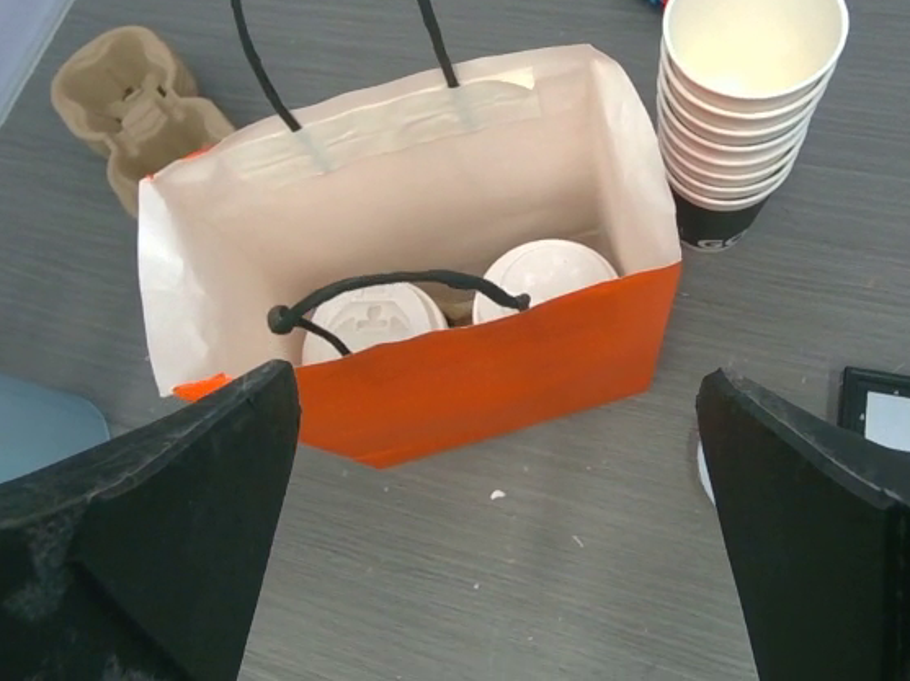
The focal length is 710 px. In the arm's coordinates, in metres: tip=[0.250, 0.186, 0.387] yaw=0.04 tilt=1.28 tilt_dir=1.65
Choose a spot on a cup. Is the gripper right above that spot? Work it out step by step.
Cup: at (757, 23)
Going straight down, the gripper lands at: (589, 532)
Gap right in the picture ≈ 0.113 m
Gap up in the picture ≈ 0.240 m
Picture right, in the arm's axes = (cos(yaw), sin(yaw)) = (cos(0.04), sin(0.04)) = (0.999, 0.040)
Picture up, in the arm's axes = (-sin(yaw), cos(yaw)) = (-0.040, 0.999)
Move = gap right × picture right + gap up × picture up = 0.113 × (0.999, 0.040) + 0.240 × (-0.040, 0.999) = (0.103, 0.244) m
Goal = tip + move = (0.250, 0.186) + (0.103, 0.244) = (0.353, 0.430) m
Distance to move = √(0.103² + 0.244²) = 0.265 m
Lined up (within 0.02 m)? 0.265 ≥ 0.02, so no
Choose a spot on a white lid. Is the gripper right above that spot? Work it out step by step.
White lid: at (378, 314)
Going straight down, the gripper lands at: (589, 532)
Gap right in the picture ≈ -0.112 m
Gap up in the picture ≈ 0.114 m
Picture right, in the arm's axes = (cos(yaw), sin(yaw)) = (cos(0.04), sin(0.04)) = (0.999, 0.040)
Picture up, in the arm's axes = (-sin(yaw), cos(yaw)) = (-0.040, 0.999)
Move = gap right × picture right + gap up × picture up = -0.112 × (0.999, 0.040) + 0.114 × (-0.040, 0.999) = (-0.116, 0.109) m
Goal = tip + move = (0.250, 0.186) + (-0.116, 0.109) = (0.134, 0.295) m
Distance to move = √((-0.116)² + 0.109²) = 0.159 m
Lined up (within 0.02 m)? 0.159 ≥ 0.02, so no
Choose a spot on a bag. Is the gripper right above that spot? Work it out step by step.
Bag: at (450, 165)
Going straight down, the gripper lands at: (589, 532)
Gap right in the picture ≈ -0.054 m
Gap up in the picture ≈ 0.170 m
Picture right, in the arm's axes = (cos(yaw), sin(yaw)) = (cos(0.04), sin(0.04)) = (0.999, 0.040)
Picture up, in the arm's axes = (-sin(yaw), cos(yaw)) = (-0.040, 0.999)
Move = gap right × picture right + gap up × picture up = -0.054 × (0.999, 0.040) + 0.170 × (-0.040, 0.999) = (-0.061, 0.168) m
Goal = tip + move = (0.250, 0.186) + (-0.061, 0.168) = (0.189, 0.354) m
Distance to move = √((-0.061)² + 0.168²) = 0.179 m
Lined up (within 0.02 m)? 0.179 ≥ 0.02, so no
